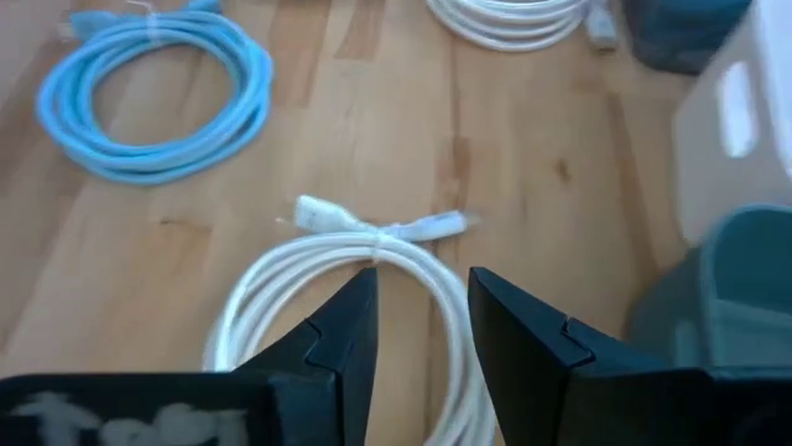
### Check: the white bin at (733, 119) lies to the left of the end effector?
no

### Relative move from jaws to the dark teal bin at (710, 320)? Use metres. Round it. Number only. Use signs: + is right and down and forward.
(0.10, 0.03, 0.02)

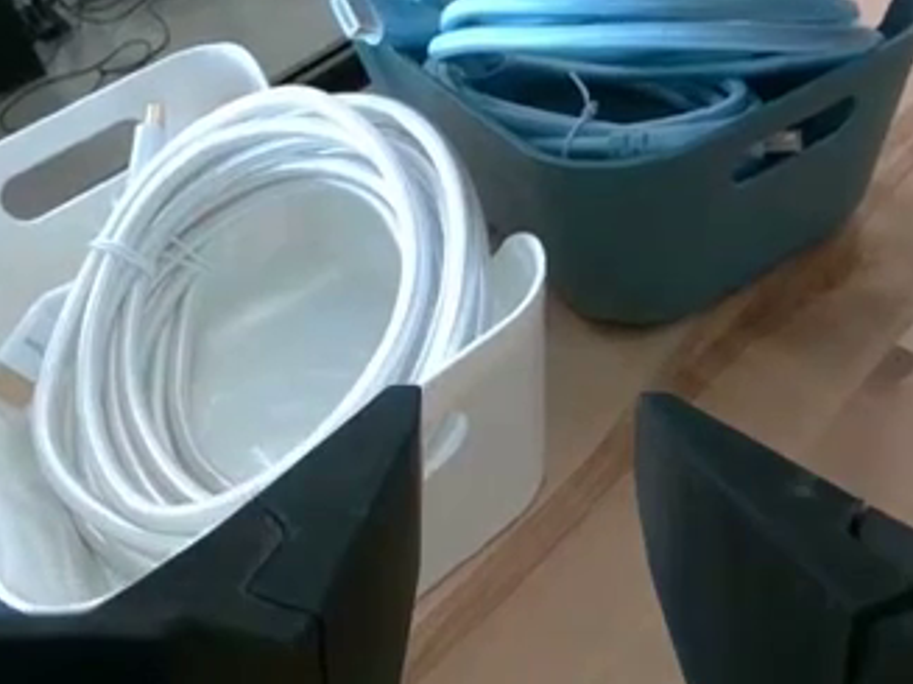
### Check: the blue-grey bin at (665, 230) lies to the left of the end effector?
no

